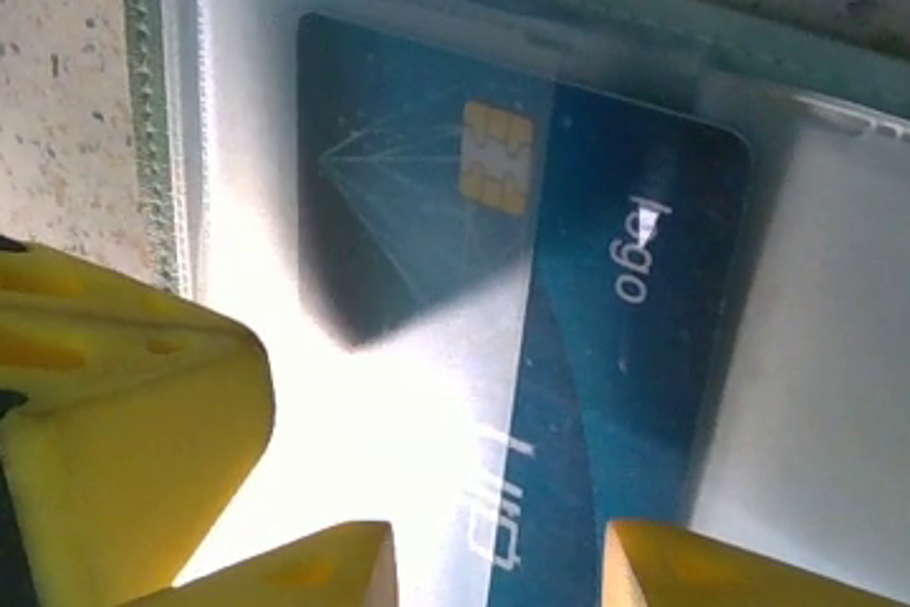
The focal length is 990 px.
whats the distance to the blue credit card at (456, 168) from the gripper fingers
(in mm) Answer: 41
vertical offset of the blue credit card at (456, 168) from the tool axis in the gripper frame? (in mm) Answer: up 28
